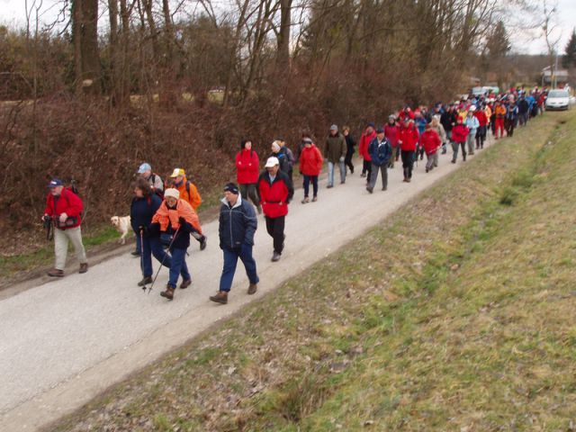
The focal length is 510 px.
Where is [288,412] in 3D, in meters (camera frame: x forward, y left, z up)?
(5.15, 0.00, -2.00)

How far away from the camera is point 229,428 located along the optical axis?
492 centimetres

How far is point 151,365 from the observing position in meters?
5.83

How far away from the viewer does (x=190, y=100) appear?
1705 centimetres

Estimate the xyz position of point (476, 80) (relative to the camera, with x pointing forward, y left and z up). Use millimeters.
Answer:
(71250, -26508, 19043)

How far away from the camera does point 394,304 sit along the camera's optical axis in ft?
24.5

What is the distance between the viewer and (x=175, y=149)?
15.0 metres

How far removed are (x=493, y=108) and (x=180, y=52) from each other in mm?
14925

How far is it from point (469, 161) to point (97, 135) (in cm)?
1266

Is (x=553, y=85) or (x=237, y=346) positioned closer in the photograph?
(x=237, y=346)

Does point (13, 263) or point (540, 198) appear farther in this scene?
point (540, 198)

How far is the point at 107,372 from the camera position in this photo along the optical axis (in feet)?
18.8

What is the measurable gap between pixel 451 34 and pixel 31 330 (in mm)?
37464

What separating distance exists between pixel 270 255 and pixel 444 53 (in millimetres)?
32178

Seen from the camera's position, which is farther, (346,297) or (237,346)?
(346,297)

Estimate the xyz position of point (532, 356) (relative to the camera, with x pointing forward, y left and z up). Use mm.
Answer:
(4922, -2373, -1368)

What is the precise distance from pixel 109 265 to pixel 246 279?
8.84 ft

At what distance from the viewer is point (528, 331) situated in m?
5.38

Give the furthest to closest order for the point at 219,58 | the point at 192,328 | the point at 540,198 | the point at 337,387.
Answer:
the point at 219,58
the point at 540,198
the point at 192,328
the point at 337,387

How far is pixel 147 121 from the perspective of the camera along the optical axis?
46.3ft

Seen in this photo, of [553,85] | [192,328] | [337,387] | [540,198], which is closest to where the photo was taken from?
[337,387]

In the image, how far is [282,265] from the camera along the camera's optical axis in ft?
29.0

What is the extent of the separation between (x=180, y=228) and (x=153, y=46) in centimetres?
938
